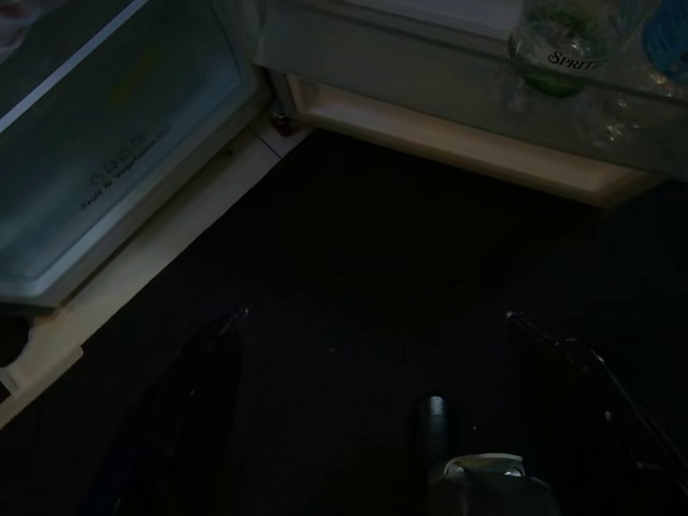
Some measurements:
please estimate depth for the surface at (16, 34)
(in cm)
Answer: About 38.4cm
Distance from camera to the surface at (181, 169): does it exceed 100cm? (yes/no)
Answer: No
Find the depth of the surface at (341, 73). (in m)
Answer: About 0.355m
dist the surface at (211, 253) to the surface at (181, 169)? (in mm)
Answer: About 126mm
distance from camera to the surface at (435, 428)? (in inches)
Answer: About 22.7in
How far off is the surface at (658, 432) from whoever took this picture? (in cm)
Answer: About 6.7cm
